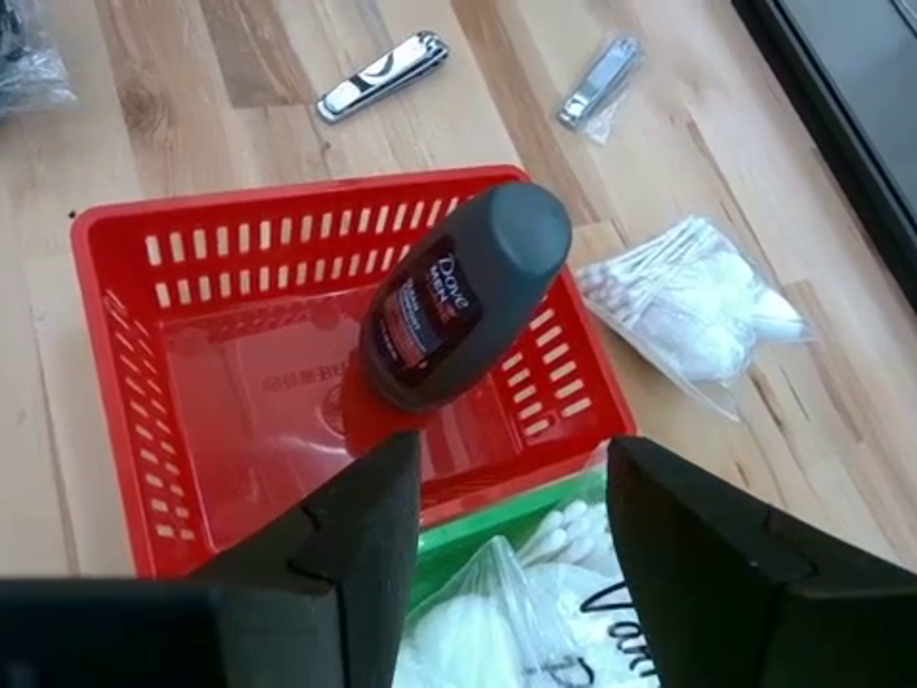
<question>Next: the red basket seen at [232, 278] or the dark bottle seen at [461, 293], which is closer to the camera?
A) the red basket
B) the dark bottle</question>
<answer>B</answer>
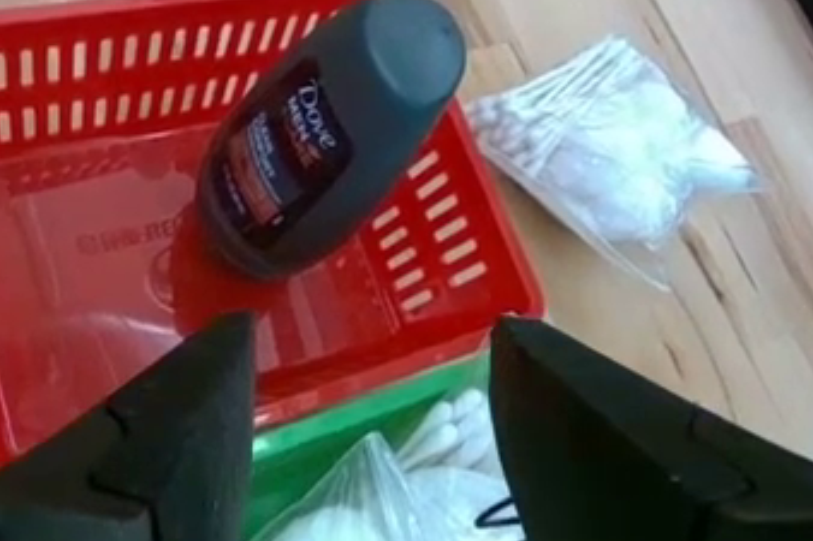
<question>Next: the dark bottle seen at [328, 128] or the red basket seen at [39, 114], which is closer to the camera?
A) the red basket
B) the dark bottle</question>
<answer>B</answer>
